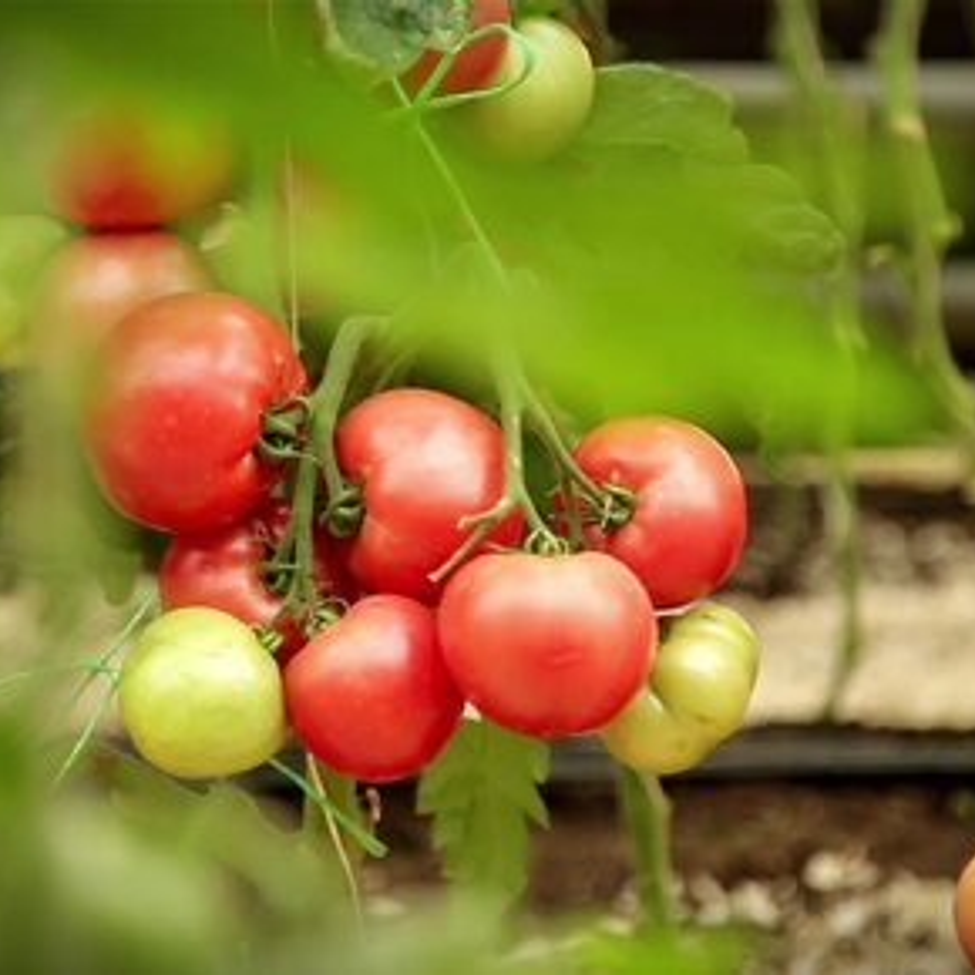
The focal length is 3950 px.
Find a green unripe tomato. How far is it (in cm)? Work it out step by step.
Pixel: (203, 694)
Opposite edges: (156, 620), (247, 768)
Apparent span = sqrt((247 - 156)^2 + (768 - 620)^2) = 174 px
True span ≈ 5.6 cm
Distance = focal length * true span / apparent span = 3950 * 5.6 / 174 = 127.1 cm
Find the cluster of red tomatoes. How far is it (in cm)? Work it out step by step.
Pixel: (405, 569)
Opposite edges: (109, 495), (754, 657)
Apparent span = sqrt((754 - 109)^2 + (657 - 495)^2) = 665 px
True span ≈ 21.4 cm
Distance = focal length * true span / apparent span = 3950 * 21.4 / 665 = 127.1 cm
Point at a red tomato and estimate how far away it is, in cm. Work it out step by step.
Pixel: (189, 408)
Opposite edges: (149, 522), (226, 297)
Apparent span = sqrt((226 - 149)^2 + (522 - 297)^2) = 238 px
True span ≈ 7.6 cm
Distance = focal length * true span / apparent span = 3950 * 7.6 / 238 = 126.1 cm
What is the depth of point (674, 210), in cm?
65.5
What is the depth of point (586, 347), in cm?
64.5
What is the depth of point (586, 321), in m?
0.646
